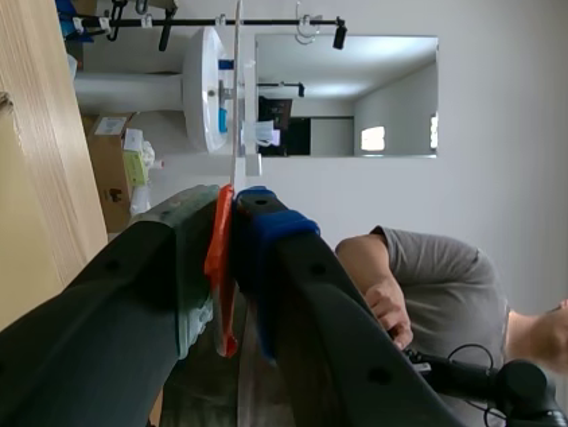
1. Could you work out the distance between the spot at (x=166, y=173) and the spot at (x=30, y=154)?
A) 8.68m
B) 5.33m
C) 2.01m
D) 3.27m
C
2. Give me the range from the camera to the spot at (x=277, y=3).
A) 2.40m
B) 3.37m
A
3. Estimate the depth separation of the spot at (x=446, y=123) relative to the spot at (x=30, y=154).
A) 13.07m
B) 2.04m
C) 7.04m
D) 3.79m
B
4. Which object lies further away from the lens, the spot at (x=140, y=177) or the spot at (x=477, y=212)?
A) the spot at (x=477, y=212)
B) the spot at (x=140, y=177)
A
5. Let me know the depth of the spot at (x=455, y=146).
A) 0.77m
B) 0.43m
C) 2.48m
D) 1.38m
C
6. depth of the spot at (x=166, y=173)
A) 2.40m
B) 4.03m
A
